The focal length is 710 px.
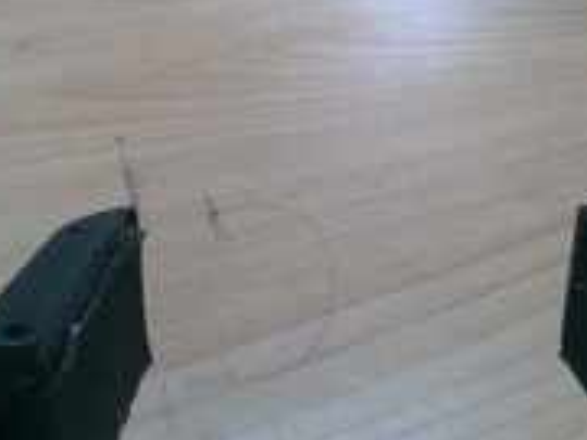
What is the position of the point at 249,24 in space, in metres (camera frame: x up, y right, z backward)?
(0.072, -0.016, -0.258)

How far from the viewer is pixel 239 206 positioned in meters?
0.208

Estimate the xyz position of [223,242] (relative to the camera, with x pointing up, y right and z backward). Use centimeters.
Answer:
(-0.6, -2.0, -20.0)

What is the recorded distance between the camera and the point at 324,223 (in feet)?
0.676

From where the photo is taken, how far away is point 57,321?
7.4 centimetres

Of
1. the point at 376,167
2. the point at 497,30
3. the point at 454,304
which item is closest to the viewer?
the point at 454,304

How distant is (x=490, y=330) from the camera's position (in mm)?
188

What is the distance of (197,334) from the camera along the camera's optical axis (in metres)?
0.182

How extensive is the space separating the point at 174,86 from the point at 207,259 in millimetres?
70

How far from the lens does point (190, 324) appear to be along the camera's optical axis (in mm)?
184

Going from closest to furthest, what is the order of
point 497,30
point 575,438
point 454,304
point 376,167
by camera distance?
point 575,438
point 454,304
point 376,167
point 497,30

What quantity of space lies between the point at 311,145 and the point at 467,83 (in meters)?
0.064

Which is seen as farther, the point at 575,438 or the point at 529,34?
the point at 529,34

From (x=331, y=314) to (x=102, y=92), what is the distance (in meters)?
0.109

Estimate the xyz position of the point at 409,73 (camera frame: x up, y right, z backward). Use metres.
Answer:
(0.051, 0.040, -0.248)

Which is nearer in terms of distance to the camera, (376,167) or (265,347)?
(265,347)

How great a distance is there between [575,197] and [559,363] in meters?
0.059

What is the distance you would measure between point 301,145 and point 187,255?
5.4 centimetres

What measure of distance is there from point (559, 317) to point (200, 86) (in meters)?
0.133

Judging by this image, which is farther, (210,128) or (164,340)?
(210,128)

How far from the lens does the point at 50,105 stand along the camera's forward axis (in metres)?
0.228

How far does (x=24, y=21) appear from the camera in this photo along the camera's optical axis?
0.828ft

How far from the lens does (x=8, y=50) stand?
24.2 centimetres
